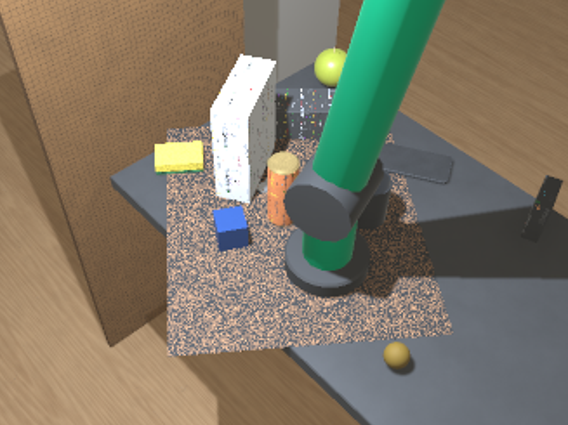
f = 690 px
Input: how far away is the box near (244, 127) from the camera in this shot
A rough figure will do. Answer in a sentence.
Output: The estimated depth of the box near (244, 127) from the camera is 4 ft.
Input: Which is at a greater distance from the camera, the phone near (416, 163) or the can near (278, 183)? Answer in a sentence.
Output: Seen from the camera, of the phone near (416, 163) and the can near (278, 183) the further one is the phone.
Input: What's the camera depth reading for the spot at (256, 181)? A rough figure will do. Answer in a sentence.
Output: Relative to the camera, the spot at (256, 181) sits at a depth of 4 ft.
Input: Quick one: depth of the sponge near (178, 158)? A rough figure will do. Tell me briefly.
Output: The depth of the sponge near (178, 158) is 4 ft.
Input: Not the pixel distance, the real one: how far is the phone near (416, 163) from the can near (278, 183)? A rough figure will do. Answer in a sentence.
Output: distance from the phone near (416, 163) to the can near (278, 183) is roughly 1 ft
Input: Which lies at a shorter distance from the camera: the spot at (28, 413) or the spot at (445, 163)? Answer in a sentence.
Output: Of the two, the spot at (28, 413) and the spot at (445, 163), the one nearest the camera is the spot at (445, 163).
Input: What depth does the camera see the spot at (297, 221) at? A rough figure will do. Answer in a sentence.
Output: Seen from the camera, the spot at (297, 221) lies at a depth of 3 ft.
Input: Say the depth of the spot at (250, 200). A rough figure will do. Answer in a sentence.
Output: The z-distance from the camera to the spot at (250, 200) is 4 ft.
